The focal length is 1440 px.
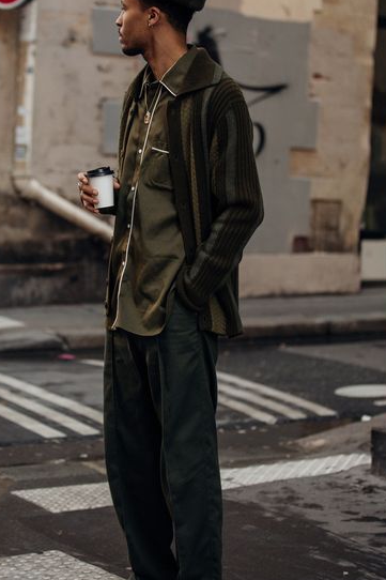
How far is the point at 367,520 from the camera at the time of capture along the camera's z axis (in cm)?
618

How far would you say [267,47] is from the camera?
14352mm

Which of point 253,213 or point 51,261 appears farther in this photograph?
point 51,261

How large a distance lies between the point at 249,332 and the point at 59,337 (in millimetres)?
1835

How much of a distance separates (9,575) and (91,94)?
8.54 metres

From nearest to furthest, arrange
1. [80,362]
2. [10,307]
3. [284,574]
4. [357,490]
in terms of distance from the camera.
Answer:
[284,574] → [357,490] → [80,362] → [10,307]

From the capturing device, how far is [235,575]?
538 cm

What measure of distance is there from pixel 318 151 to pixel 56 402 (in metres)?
6.38

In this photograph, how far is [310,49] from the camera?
14.7 m

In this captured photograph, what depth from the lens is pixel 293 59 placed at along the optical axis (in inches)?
572

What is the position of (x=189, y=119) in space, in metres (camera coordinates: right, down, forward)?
(-0.01, -0.53, 4.45)

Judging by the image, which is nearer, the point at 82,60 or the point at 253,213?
the point at 253,213

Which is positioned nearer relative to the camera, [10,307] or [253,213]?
[253,213]

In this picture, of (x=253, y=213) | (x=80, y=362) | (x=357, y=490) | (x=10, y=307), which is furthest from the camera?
(x=10, y=307)

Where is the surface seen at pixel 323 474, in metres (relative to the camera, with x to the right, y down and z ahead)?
(0.64, 0.90, 7.05)

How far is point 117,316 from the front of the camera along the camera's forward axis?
15.0ft

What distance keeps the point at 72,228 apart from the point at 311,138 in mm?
2894

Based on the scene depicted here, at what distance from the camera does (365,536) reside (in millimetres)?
5939

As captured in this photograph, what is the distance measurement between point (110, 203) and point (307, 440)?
4123 mm

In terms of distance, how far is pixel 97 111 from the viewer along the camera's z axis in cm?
1336

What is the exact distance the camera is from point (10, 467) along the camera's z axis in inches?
297

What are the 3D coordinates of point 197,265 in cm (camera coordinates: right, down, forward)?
(1, -7, 439)

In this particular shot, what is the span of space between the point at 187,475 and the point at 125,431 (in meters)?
0.27
